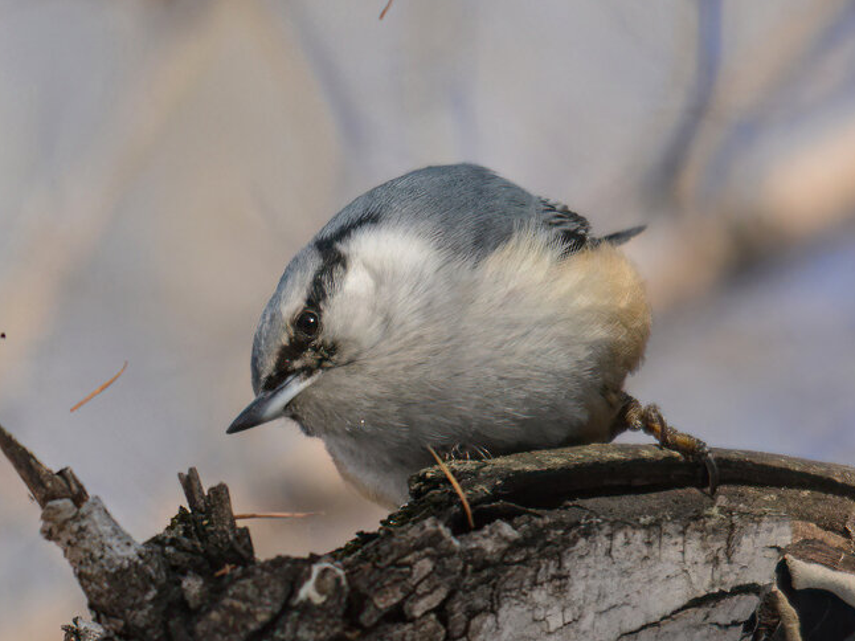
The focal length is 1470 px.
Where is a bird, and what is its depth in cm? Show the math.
Position in the image: (450, 329)
Edge pixels: (250, 364), (645, 294)
Size in pixels = sqrt((645 - 250)^2 + (364 - 294)^2) = 401 px
Real size ≈ 7.4 cm
Depth = focal length * real size / size in pixels = 1470 * 7.4 / 401 = 27.1 cm
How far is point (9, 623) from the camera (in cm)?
39.5
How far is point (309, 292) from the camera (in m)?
0.271
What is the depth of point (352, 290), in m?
0.273
